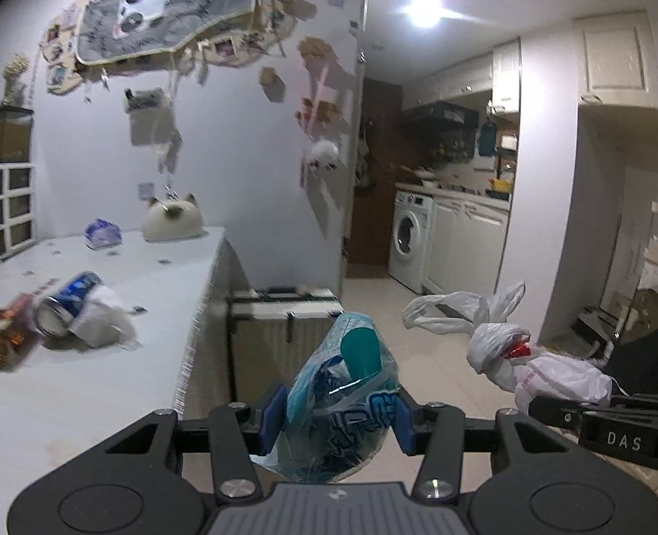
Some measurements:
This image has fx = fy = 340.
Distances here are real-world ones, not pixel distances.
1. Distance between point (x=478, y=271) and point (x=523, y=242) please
446 mm
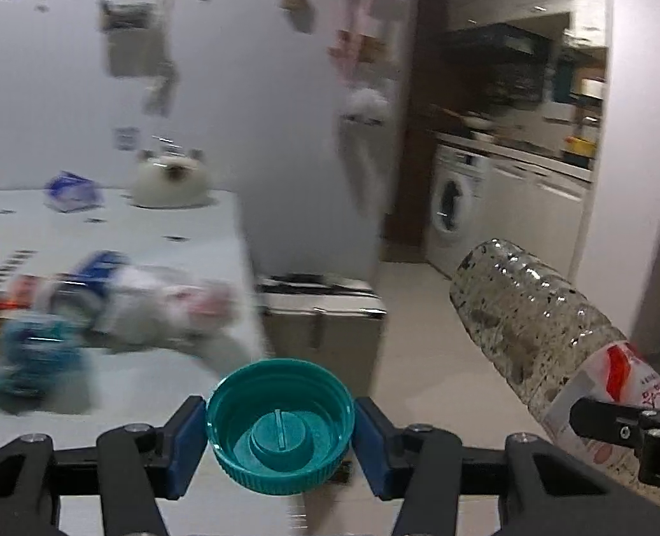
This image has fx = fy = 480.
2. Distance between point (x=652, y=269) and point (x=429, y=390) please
1006 mm
